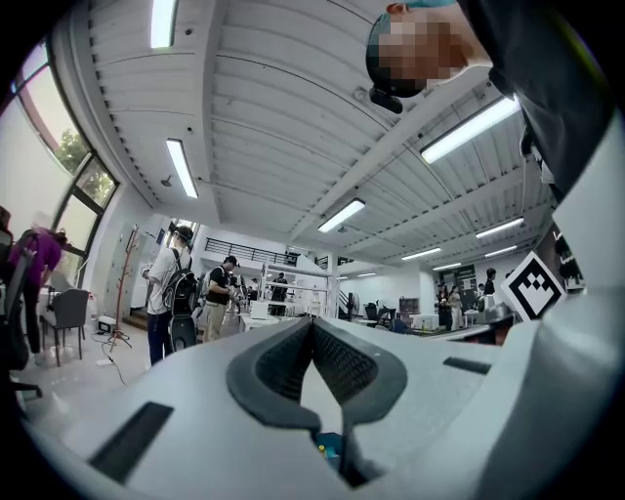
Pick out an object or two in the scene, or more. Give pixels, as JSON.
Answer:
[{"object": "teal bin", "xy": [329, 448]}]

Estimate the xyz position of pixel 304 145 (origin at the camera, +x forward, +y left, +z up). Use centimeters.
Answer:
(162.3, 7.0, 124.7)

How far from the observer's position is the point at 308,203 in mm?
2793

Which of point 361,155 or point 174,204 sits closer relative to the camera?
point 361,155

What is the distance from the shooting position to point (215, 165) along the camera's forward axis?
6.214ft

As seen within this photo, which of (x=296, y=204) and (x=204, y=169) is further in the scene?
(x=296, y=204)

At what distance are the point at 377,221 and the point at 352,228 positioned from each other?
26.31 inches

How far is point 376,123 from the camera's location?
124.1cm

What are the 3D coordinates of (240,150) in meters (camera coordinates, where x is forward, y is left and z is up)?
(1.685, 0.935, 1.294)

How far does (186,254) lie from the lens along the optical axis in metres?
1.31

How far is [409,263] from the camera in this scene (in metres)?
4.33

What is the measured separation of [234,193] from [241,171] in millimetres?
675

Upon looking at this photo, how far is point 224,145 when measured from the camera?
1585mm

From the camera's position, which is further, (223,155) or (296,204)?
(296,204)

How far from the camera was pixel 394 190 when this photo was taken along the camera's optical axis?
2.20 m

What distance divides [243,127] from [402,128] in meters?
1.76

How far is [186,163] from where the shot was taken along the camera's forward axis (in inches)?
54.37

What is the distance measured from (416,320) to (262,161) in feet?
12.21
